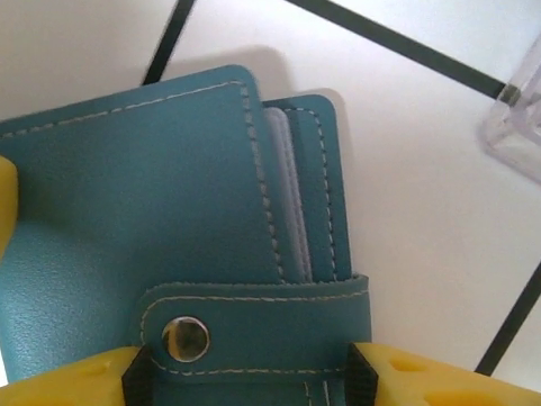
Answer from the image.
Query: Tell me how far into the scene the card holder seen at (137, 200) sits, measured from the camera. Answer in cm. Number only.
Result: 9.1
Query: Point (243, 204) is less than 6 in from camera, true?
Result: Yes
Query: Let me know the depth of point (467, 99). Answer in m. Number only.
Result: 0.100
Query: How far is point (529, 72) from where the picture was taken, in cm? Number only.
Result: 9.9
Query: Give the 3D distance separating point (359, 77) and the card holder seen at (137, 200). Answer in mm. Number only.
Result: 55
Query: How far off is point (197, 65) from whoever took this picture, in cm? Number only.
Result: 10.1
